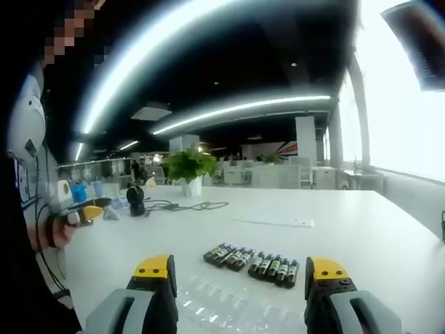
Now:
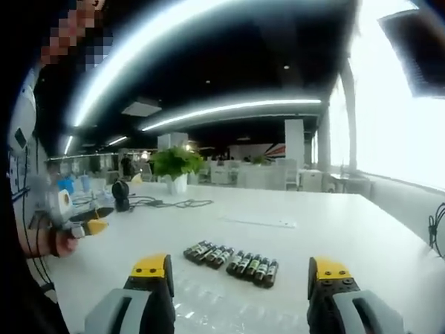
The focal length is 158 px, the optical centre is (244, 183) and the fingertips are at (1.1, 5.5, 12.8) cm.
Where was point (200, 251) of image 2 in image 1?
[220, 254]
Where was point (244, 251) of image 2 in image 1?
[264, 252]
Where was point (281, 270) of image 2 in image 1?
[302, 270]
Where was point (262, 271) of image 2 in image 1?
[283, 271]
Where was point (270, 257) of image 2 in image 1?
[289, 257]
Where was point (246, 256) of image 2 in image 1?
[266, 257]
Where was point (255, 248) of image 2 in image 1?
[275, 249]
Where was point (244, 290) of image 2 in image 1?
[266, 291]
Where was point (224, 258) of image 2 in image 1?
[245, 260]
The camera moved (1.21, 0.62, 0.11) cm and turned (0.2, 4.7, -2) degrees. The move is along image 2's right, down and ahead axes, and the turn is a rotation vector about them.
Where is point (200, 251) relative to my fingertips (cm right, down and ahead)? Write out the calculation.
Match in image 1: (220, 254)
Lens distortion: small
Corrected for the turn = (220, 254) rotated by (-0.2, -4.7, 2) degrees = (204, 255)
Shift in x = 204 - 200 = 4 px, too small to triangulate
Depth ≈ 31.1 cm
Right of the camera ≈ -9.7 cm
Down from the camera ≈ 15.0 cm
Offset = (right, down, depth) - fingertips = (-9.7, 15.0, 31.1) - (1.1, 5.5, 12.8) = (-10.8, 9.5, 18.3) cm
Between the fingers? no
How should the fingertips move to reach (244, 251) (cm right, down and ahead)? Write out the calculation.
Match in image 1: (264, 252)
Lens distortion: small
Corrected for the turn = (264, 252) rotated by (-0.2, -4.7, 2) degrees = (249, 253)
Shift in x = 249 - 244 = 5 px, too small to triangulate
Depth ≈ 32.1 cm
Right of the camera ≈ -0.1 cm
Down from the camera ≈ 15.0 cm
Offset = (right, down, depth) - fingertips = (-0.1, 15.0, 32.1) - (1.1, 5.5, 12.8) = (-1.2, 9.5, 19.3) cm
Between the fingers? no
